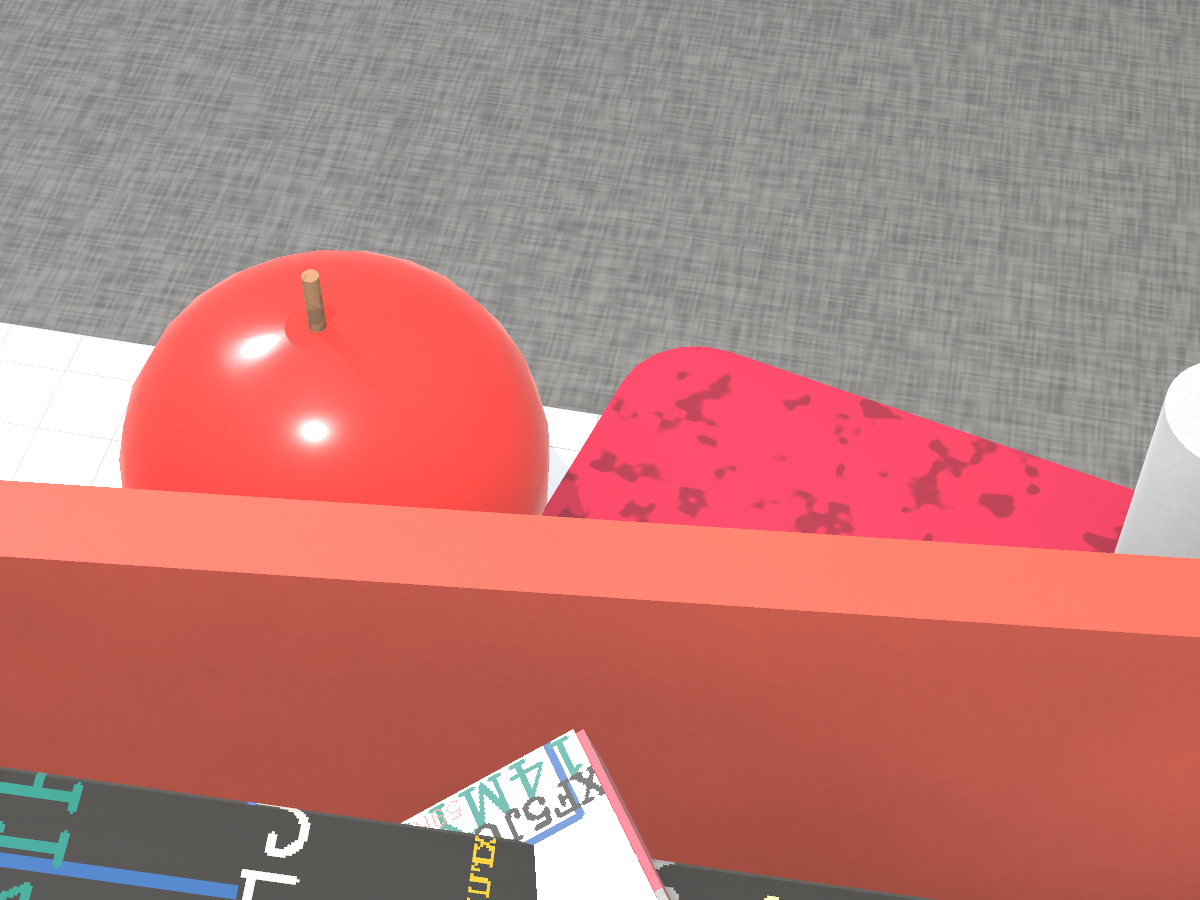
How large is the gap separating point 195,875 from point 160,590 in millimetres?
44

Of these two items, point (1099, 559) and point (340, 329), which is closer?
point (1099, 559)

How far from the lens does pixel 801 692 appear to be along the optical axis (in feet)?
0.839

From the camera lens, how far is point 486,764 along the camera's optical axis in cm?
27.6

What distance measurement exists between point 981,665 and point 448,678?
67 mm

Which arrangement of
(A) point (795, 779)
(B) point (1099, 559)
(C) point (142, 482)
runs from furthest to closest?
(C) point (142, 482) → (A) point (795, 779) → (B) point (1099, 559)

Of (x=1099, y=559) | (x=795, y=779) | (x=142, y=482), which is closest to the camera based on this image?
(x=1099, y=559)

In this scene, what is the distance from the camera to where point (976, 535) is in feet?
1.126

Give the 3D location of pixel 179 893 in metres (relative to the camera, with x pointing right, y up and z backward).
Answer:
(-0.044, -0.047, -0.216)

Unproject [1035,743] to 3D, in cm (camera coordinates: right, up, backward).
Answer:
(5.5, -3.7, -26.0)

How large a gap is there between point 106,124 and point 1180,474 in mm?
1524

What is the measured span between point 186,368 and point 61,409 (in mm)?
77

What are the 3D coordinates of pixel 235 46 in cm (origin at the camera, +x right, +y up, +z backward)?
(-31.7, 35.1, -178.1)

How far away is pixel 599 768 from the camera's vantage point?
23.0 cm

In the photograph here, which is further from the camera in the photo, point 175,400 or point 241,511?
point 175,400

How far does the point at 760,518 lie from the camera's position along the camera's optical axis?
345 mm

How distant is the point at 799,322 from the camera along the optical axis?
61.95 inches

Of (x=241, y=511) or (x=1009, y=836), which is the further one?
(x=1009, y=836)

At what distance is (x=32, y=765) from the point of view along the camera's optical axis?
0.286m

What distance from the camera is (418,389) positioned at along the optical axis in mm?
289

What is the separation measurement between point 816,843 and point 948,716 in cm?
3.7

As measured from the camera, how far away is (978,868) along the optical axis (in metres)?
0.287

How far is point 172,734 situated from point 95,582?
3.5cm
